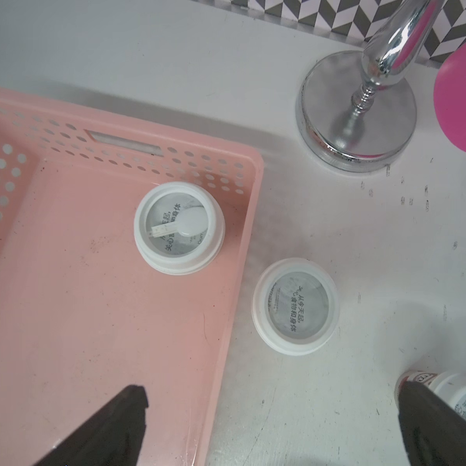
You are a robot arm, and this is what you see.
approach-axis distance from the gripper tips to the chrome rack stand located at column 357, row 108 ... 287 millimetres
end effector line-up move for the chrome rack stand located at column 357, row 108 ... 118 millimetres to the right, then 83 millimetres up
TCP to the cup located at column 295, row 307 along tool axis ... 103 millimetres
side offset from the jaws to the cup located at column 295, row 307 ... 29 millimetres to the right
